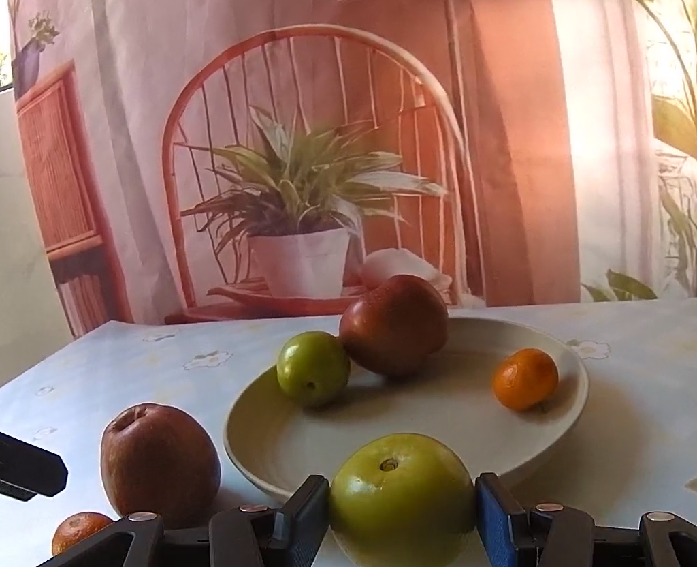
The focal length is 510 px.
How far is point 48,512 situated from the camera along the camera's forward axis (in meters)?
0.249

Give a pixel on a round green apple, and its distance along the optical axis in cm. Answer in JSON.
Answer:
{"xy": [401, 506], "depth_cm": 11.6}

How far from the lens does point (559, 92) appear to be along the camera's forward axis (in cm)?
47.0

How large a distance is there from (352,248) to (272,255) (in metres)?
0.111

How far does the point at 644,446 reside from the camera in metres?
0.207

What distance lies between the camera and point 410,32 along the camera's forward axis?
1.629ft

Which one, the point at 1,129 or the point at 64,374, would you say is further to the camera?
the point at 1,129

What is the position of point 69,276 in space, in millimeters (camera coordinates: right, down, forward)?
(-486, -30, 793)

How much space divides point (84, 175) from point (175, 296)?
25.1cm

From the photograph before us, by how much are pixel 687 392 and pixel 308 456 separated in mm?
220

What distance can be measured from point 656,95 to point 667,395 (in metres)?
0.351

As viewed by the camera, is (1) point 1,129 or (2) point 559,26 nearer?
(2) point 559,26

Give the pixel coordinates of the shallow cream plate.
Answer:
[425,427]

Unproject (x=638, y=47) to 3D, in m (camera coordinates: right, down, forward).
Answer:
(0.284, -0.258, 0.423)

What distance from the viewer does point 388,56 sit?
51.3 cm

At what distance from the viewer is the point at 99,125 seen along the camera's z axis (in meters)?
0.673

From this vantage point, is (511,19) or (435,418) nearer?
(435,418)

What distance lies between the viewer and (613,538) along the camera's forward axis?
0.076m

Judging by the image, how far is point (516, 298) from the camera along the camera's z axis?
559mm
